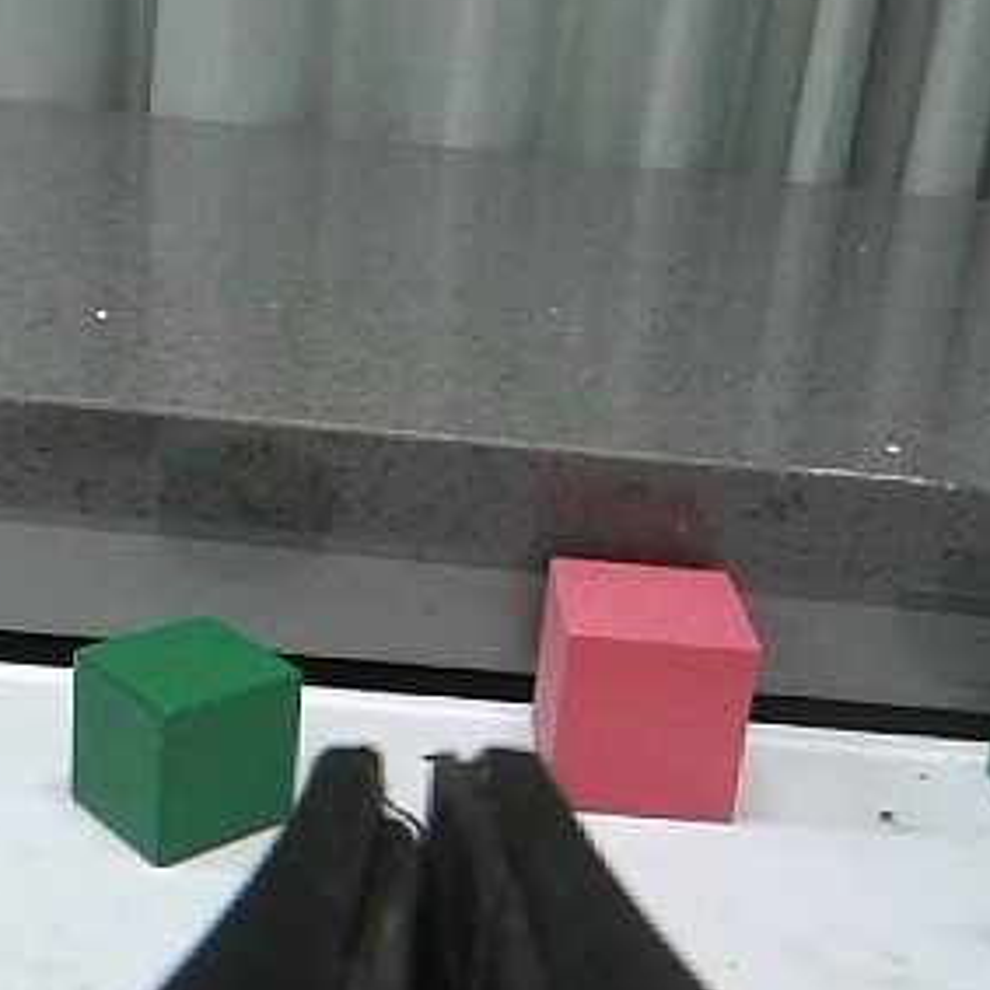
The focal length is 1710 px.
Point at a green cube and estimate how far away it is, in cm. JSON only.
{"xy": [183, 708], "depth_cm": 46.4}
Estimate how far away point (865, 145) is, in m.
1.192
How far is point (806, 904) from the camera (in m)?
0.492
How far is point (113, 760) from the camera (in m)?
0.482
